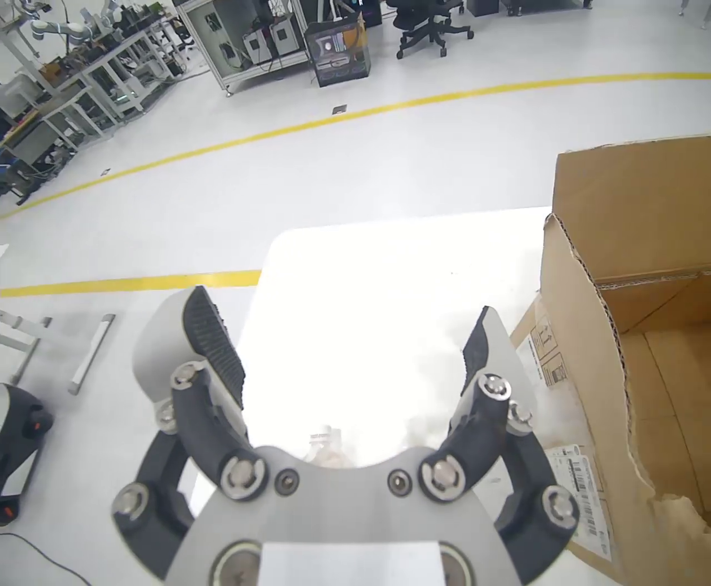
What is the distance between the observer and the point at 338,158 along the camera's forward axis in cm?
173.7

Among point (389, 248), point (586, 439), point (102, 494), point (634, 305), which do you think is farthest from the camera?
point (102, 494)

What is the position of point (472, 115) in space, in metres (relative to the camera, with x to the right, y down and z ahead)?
(0.804, -1.147, 1.628)

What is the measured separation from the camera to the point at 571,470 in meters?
0.214

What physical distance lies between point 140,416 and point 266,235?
109.7 cm

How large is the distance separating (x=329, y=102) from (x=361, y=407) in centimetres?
248.3

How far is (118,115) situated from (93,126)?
0.367 meters

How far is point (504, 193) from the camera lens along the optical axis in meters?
1.277

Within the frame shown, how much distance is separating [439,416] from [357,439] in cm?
12.0

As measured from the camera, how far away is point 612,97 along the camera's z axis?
1430 millimetres

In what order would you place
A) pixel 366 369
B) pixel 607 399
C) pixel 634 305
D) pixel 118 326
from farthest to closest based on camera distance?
pixel 118 326 > pixel 366 369 > pixel 634 305 > pixel 607 399

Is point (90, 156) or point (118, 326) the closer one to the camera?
point (118, 326)

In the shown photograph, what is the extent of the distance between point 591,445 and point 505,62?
270.8 centimetres

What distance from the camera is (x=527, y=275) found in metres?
0.427

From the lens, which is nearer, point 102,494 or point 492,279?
point 492,279

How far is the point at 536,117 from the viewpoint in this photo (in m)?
1.486

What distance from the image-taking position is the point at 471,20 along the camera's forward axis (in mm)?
2379

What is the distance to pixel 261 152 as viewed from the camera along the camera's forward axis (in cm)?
202.3

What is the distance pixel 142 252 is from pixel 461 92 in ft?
8.167

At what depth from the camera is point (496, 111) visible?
5.226 feet

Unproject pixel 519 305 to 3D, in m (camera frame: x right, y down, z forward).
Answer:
(0.271, 0.015, 0.409)

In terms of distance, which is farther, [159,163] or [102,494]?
[159,163]

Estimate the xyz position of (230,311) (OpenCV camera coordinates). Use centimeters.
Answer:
(-59.3, 7.9, 134.6)
